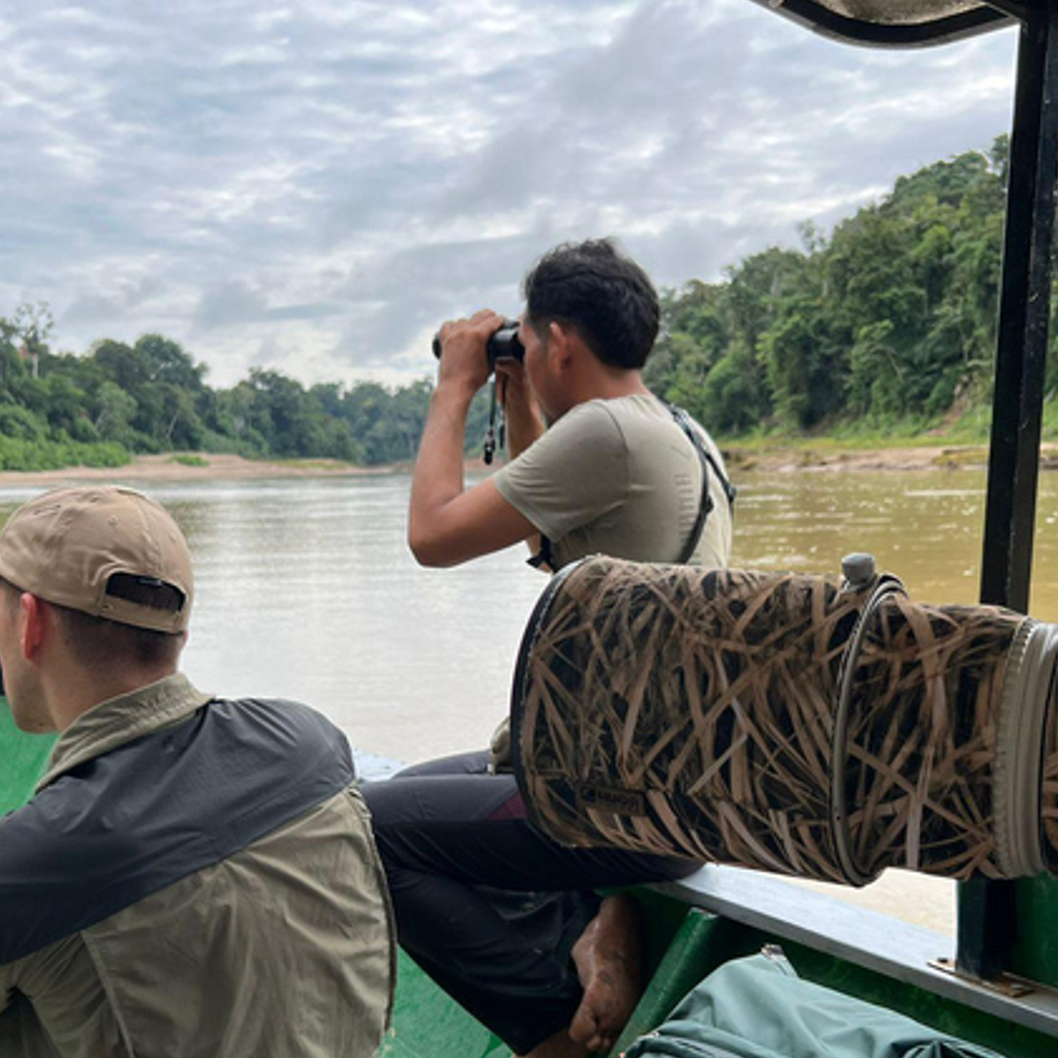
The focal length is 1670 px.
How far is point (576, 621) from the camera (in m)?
1.416
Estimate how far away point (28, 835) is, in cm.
157.4
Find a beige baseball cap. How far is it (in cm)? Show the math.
Location: (96, 556)
Edges: (1, 534), (194, 579)
Size in pixels = sqrt((194 - 1)**2 + (579 - 534)**2) = 198 px
Physical size ~ 20.5 cm
Depth = focal length * physical size / size in pixels = 1670 * 20.5 / 198 = 172.9 cm
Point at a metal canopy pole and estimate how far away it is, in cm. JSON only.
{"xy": [1019, 390], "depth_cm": 217.1}
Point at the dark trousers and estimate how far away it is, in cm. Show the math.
Location: (493, 893)
Edges: (400, 772), (576, 1011)
Size in pixels = sqrt((576 - 400)**2 + (1011 - 772)**2) = 297 px
Physical size ~ 41.2 cm
Depth = focal length * physical size / size in pixels = 1670 * 41.2 / 297 = 231.7 cm
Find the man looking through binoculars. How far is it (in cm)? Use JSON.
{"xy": [561, 521], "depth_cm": 222.6}
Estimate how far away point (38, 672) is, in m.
1.744
